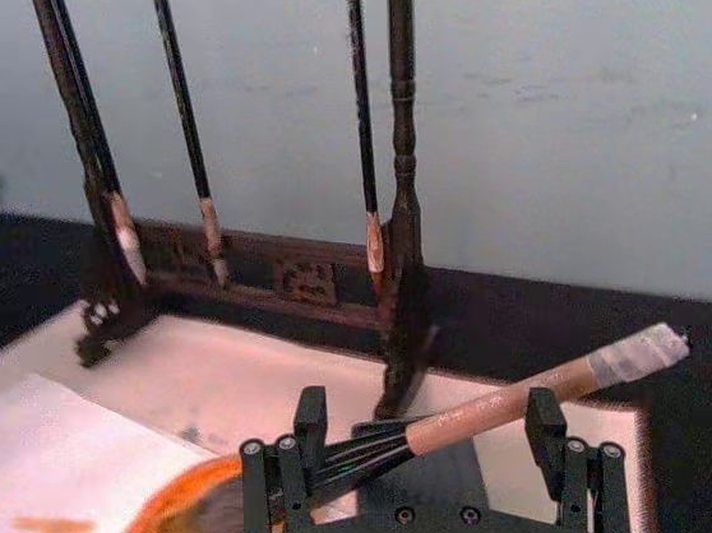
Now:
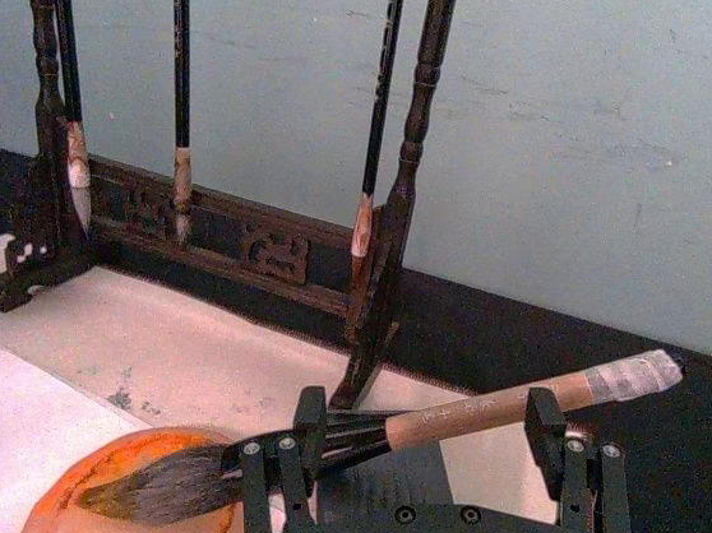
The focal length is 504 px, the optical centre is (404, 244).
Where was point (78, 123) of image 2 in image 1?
[118, 192]
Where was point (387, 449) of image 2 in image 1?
[411, 454]
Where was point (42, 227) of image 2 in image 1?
[108, 289]
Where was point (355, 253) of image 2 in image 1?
[372, 269]
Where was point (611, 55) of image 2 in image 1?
[608, 20]
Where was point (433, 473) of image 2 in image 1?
[467, 472]
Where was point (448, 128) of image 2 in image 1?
[460, 126]
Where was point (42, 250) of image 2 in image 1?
[112, 309]
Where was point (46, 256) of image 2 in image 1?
[115, 314]
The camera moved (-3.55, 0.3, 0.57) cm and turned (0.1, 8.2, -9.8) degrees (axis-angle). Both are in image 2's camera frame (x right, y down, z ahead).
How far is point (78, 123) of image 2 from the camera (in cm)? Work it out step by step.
Same point in image 1: (118, 192)
Lens distortion: small
With the camera's turn undone = (118, 192) rotated by (-0.1, -8.2, 9.8) degrees = (29, 129)
Shift in x = 29 - 78 = -49 px
Pixels from centre = 29 - 404 = -375 px
Depth = (focal length · move right - pixels from centre · move ahead) / shift = (504 · (-3.55) - (-375) · 0.57) / (-49) = (-1789.2 - (-213.75)) / (-49) = -1575.45 / (-49) = 32.2 cm
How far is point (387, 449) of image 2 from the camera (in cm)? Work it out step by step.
Same point in image 1: (411, 454)
Lens distortion: small
With the camera's turn undone = (411, 454) rotated by (-0.1, -8.2, 9.8) degrees = (302, 450)
Shift in x = 302 - 387 = -85 px
Pixels from centre = 302 - 404 = -102 px
Depth = (focal length · move right - pixels from centre · move ahead) / shift = (504 · (-3.55) - (-102) · 0.57) / (-85) = (-1789.2 - (-58.14)) / (-85) = -1731.06 / (-85) = 20.4 cm
